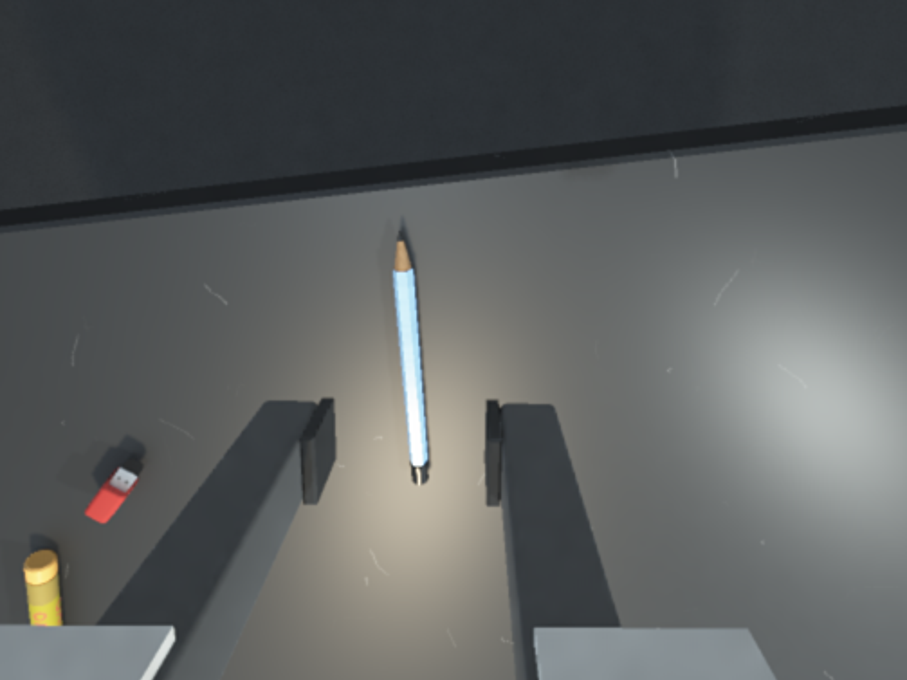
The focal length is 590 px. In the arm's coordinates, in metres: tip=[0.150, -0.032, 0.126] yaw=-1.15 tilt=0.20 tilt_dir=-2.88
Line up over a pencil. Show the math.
Pencil: pixel (410, 363)
Going straight down, the gripper lands at: (452, 215)
Error right in the image ~ -0.015 m
Error up in the image ~ -0.059 m
Image right, in the arm's axes = (cos(yaw), sin(yaw)) = (cos(-1.15), sin(-1.15)) = (0.408, -0.913)
Image up, in the arm's axes = (-sin(yaw), cos(yaw)) = (0.913, 0.408)
Move = error right * image right + error up * image up = -0.015 * (0.408, -0.913) + (-0.059) * (0.913, 0.408) = (-0.060, -0.010) m
Target = tip + move = (0.150, -0.032) + (-0.060, -0.010) = (0.090, -0.042) m
Length of the move = sqrt((-0.060)**2 + (-0.010)**2) = 0.061 m
Lined up already (within 0.02 m)? 0.061 >= 0.02, so no
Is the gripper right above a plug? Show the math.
Plug: pixel (114, 491)
Going straight down, the gripper lands at: (452, 215)
Error right in the image ~ -0.143 m
Error up in the image ~ -0.127 m
Image right, in the arm's axes = (cos(yaw), sin(yaw)) = (cos(-1.15), sin(-1.15)) = (0.408, -0.913)
Image up, in the arm's axes = (-sin(yaw), cos(yaw)) = (0.913, 0.408)
Move = error right * image right + error up * image up = -0.143 * (0.408, -0.913) + (-0.127) * (0.913, 0.408) = (-0.174, 0.079) m
Target = tip + move = (0.150, -0.032) + (-0.174, 0.079) = (-0.024, 0.047) m
Length of the move = sqrt((-0.174)**2 + 0.079**2) = 0.191 m
Lined up (within 0.02 m)? 0.191 >= 0.02, so no
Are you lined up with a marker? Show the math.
Marker: pixel (44, 588)
Going straight down, the gripper lands at: (452, 215)
Error right in the image ~ -0.193 m
Error up in the image ~ -0.192 m
Image right, in the arm's axes = (cos(yaw), sin(yaw)) = (cos(-1.15), sin(-1.15)) = (0.408, -0.913)
Image up, in the arm's axes = (-sin(yaw), cos(yaw)) = (0.913, 0.408)
Move = error right * image right + error up * image up = -0.193 * (0.408, -0.913) + (-0.192) * (0.913, 0.408) = (-0.254, 0.098) m
Target = tip + move = (0.150, -0.032) + (-0.254, 0.098) = (-0.104, 0.066) m
Length of the move = sqrt((-0.254)**2 + 0.098**2) = 0.272 m
Lined up (within 0.02 m)? 0.272 >= 0.02, so no
